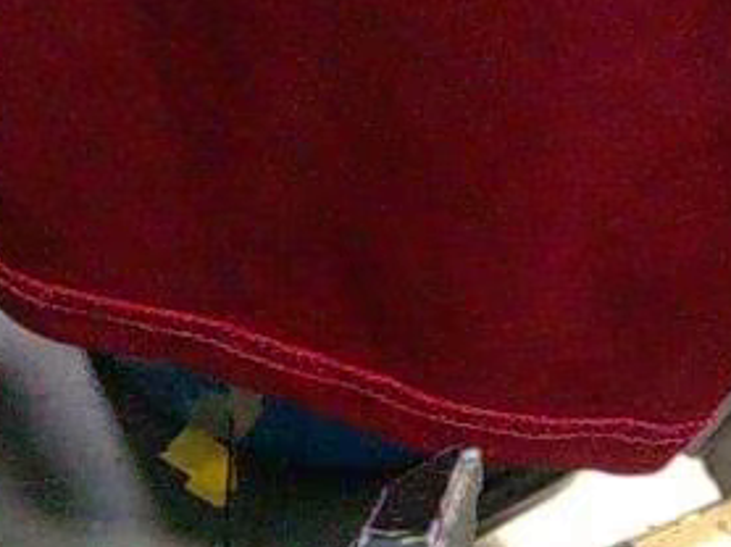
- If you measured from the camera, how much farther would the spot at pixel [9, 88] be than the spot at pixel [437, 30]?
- The distance from the camera to the spot at pixel [9, 88] exceeds that to the spot at pixel [437, 30] by 3.1 cm.
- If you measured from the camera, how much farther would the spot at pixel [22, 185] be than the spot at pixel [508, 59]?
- The distance from the camera to the spot at pixel [22, 185] exceeds that to the spot at pixel [508, 59] by 4.8 cm.
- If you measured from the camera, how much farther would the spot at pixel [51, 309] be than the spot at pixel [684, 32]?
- The distance from the camera to the spot at pixel [51, 309] exceeds that to the spot at pixel [684, 32] by 8.2 cm.
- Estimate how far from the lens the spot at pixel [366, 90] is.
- Measured from the camera, the spot at pixel [366, 90] is 15.8 cm away.
